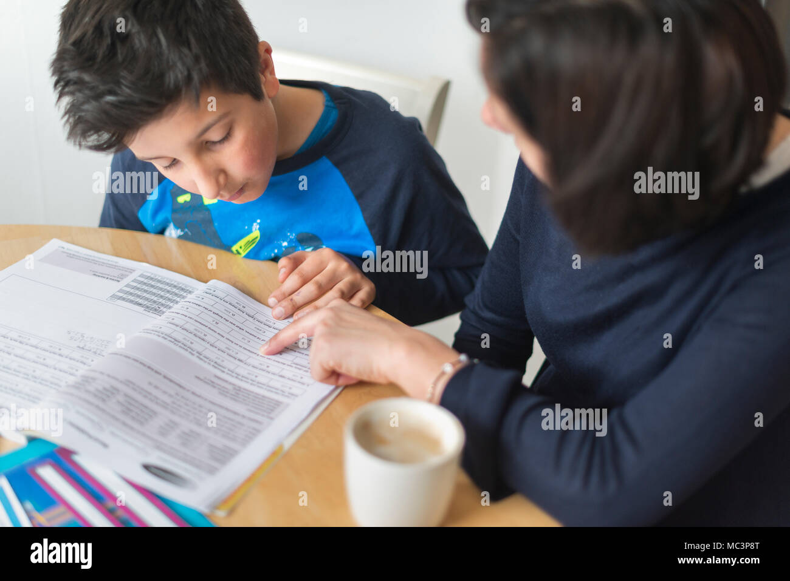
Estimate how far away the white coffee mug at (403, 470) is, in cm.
51.1
